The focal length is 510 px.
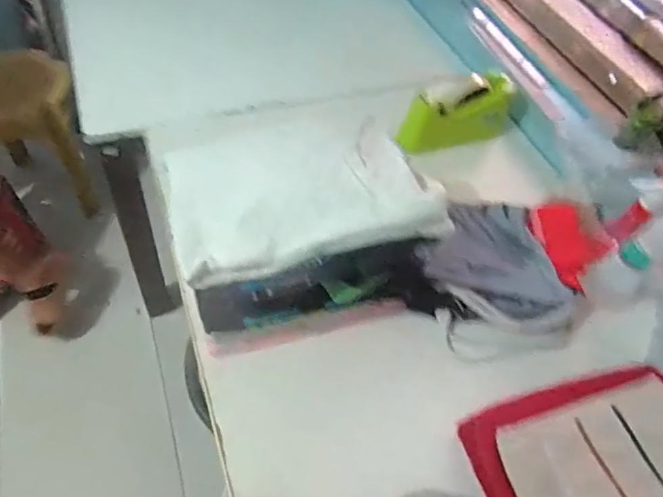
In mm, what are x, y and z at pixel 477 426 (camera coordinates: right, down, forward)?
(166, 205, 611)

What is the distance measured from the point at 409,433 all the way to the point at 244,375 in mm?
229

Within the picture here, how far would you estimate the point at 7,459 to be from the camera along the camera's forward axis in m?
1.174

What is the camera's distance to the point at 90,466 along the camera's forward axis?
1231 mm

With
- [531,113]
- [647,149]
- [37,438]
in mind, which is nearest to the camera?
[647,149]

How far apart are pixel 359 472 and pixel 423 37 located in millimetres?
1296

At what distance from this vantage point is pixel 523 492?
0.565 metres

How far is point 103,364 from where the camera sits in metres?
1.308

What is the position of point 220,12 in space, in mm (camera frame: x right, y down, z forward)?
(-356, -752, 1555)

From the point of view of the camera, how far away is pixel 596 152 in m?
0.817

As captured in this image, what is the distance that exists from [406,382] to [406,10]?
1.225 metres

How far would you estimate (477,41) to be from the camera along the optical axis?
1127 mm

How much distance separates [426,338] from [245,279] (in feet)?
0.954

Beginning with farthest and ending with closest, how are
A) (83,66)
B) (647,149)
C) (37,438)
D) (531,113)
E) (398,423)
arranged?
(83,66) → (37,438) → (531,113) → (647,149) → (398,423)

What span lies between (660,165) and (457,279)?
0.372 metres

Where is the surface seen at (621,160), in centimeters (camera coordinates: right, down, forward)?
(44.5, -13.8, 82.0)

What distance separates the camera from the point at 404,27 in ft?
5.059

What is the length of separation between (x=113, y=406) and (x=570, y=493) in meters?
1.111

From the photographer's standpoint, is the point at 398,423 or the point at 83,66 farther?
the point at 83,66

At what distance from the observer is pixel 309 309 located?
63.7 cm

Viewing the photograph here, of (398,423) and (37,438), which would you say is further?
(37,438)

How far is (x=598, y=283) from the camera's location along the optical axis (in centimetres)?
77.5

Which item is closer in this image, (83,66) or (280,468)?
(280,468)
